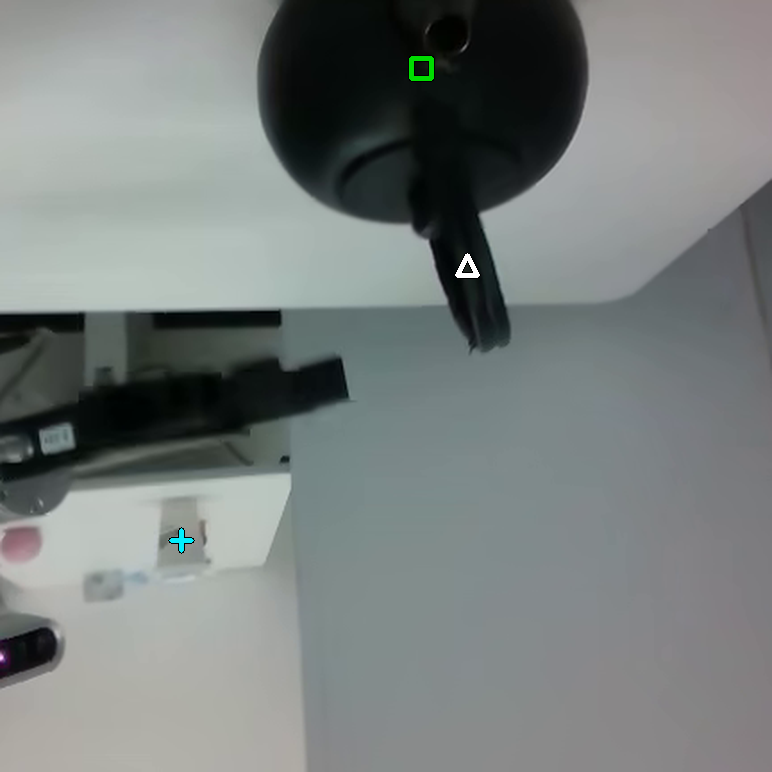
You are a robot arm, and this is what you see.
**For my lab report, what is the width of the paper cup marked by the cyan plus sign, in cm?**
7.7 centimetres.

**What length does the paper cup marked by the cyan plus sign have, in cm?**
12.7 centimetres.

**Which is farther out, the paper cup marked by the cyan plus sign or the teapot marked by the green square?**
The paper cup.

